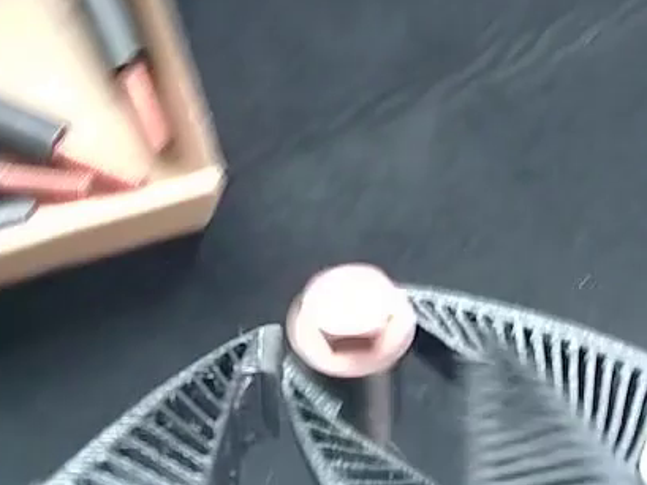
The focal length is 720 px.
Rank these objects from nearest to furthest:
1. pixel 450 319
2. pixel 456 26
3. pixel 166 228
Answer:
pixel 450 319 → pixel 166 228 → pixel 456 26

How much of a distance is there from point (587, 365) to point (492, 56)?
0.693ft

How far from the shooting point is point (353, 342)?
0.403ft

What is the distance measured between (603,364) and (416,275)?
141mm

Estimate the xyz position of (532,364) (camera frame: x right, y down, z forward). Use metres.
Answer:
(0.039, 0.023, 0.132)

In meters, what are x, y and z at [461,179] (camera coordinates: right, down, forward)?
(0.056, -0.026, 0.290)

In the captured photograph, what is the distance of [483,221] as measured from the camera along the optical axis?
28.7 cm

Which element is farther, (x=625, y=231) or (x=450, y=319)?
(x=625, y=231)

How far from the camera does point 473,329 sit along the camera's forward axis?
141 millimetres

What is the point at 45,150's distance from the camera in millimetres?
237

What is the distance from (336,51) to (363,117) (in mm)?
31

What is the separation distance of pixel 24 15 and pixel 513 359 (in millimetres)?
212

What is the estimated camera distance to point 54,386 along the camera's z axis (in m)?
0.23

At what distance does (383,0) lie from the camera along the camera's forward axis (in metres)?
0.31

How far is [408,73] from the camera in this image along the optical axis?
30.0 centimetres

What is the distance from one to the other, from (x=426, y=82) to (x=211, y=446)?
8.98 inches

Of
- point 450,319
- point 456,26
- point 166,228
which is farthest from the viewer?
point 456,26

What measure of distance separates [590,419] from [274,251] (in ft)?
0.50

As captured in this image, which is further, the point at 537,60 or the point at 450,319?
the point at 537,60

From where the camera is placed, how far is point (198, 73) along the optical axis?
0.27 metres

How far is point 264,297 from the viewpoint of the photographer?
10.05 inches

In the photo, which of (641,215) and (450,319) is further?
(641,215)

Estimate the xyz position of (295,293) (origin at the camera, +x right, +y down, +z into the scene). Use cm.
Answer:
(-1.0, 1.8, 25.9)
